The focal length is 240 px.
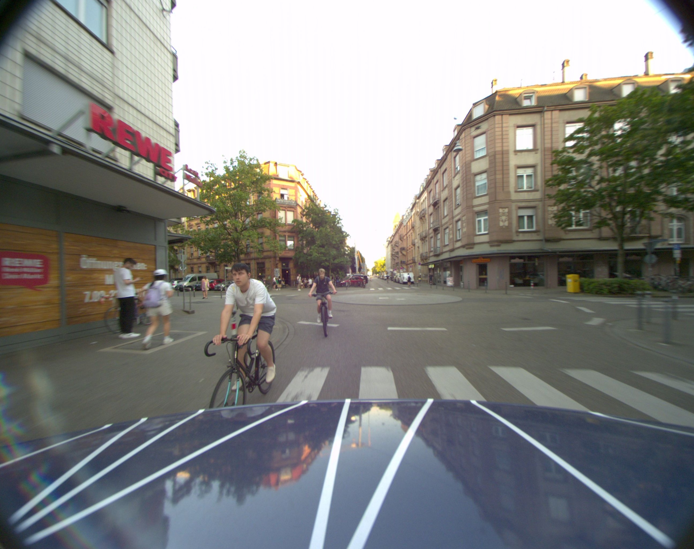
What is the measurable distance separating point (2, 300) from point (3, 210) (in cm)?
168

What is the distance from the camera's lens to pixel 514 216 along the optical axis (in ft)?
69.1

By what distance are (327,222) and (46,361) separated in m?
30.7

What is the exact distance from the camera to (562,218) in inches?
670

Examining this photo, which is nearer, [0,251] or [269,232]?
[0,251]

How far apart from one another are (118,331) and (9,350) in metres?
1.52

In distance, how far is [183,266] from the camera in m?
20.8

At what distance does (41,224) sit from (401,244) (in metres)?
71.1

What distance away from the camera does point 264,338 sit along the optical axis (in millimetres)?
2874

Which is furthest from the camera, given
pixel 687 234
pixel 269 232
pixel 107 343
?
pixel 269 232

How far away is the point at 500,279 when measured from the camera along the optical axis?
2110cm

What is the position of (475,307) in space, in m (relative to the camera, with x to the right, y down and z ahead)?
(5.95, 1.42, 11.39)

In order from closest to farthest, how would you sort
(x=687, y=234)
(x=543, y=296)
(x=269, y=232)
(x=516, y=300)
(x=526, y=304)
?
(x=526, y=304), (x=516, y=300), (x=543, y=296), (x=687, y=234), (x=269, y=232)

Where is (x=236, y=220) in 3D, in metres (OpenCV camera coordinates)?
(-14.09, -7.20, 30.81)

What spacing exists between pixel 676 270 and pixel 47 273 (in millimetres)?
33403

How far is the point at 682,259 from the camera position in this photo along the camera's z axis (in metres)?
20.1

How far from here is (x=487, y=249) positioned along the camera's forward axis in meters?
21.8

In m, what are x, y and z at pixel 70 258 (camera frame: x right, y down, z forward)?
(-6.46, -0.44, 5.67)

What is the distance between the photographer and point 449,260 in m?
26.1

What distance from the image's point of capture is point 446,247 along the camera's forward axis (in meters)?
30.0

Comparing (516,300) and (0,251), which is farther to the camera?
(516,300)

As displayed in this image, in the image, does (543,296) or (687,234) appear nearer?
(543,296)

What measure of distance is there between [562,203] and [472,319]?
1562 centimetres
